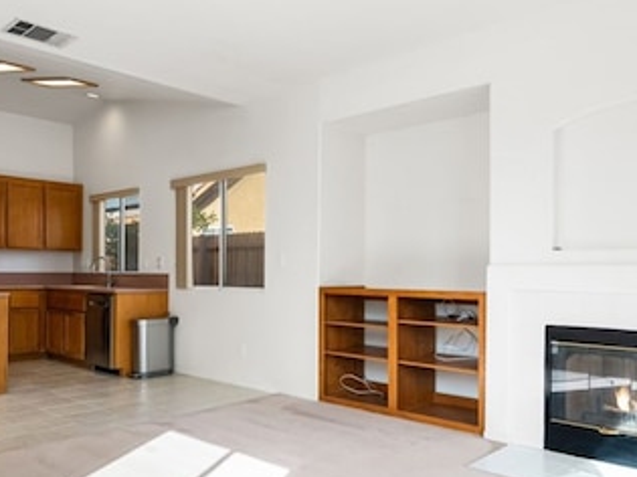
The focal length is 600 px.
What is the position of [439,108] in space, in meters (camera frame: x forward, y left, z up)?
(4.71, -0.95, 1.01)

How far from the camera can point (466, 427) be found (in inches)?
162

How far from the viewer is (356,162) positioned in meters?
5.55

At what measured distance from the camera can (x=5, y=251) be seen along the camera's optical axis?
26.1 ft

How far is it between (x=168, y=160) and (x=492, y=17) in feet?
13.4

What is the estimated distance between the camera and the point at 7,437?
3900mm

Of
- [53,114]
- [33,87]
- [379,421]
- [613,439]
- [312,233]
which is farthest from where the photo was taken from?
[53,114]

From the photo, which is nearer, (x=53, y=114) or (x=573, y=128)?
(x=573, y=128)

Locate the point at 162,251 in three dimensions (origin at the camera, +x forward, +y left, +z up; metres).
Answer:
(6.91, 1.79, -0.17)

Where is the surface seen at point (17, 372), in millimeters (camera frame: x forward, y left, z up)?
(6509, 3288, -1481)

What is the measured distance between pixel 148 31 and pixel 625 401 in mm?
3964

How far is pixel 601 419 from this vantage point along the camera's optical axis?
3.51 metres

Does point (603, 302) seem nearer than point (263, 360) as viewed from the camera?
Yes

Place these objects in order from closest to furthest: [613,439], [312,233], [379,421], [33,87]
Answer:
[613,439], [379,421], [312,233], [33,87]

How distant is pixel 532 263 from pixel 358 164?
219 cm

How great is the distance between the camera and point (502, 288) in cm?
393

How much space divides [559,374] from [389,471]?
1285mm

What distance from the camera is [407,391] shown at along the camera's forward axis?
4.62m

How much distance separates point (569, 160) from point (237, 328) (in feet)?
11.5

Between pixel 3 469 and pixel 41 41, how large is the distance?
2966 millimetres

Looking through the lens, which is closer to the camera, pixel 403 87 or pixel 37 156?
pixel 403 87

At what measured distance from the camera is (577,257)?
3649mm

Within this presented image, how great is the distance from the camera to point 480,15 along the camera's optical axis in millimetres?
3991
